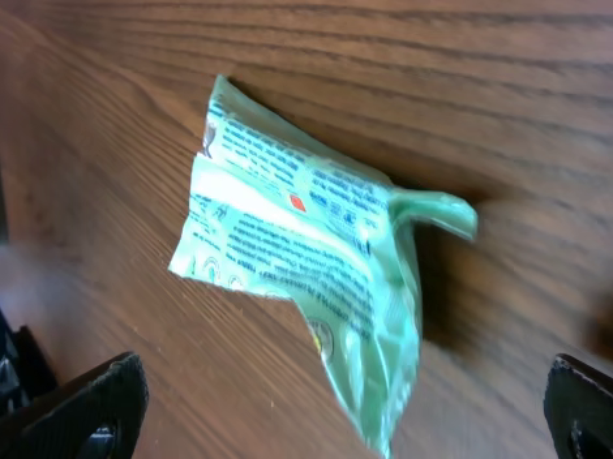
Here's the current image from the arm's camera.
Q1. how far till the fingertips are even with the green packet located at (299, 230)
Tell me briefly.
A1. 52 mm from the fingertips.

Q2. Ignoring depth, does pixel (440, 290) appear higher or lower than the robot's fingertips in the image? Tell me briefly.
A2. Pixel (440, 290) is higher in the image.

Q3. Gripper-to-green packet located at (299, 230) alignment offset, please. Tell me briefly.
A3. I'd say 14 mm left and 12 mm up.

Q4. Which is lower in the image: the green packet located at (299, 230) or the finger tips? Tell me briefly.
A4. The finger tips are lower in the image.

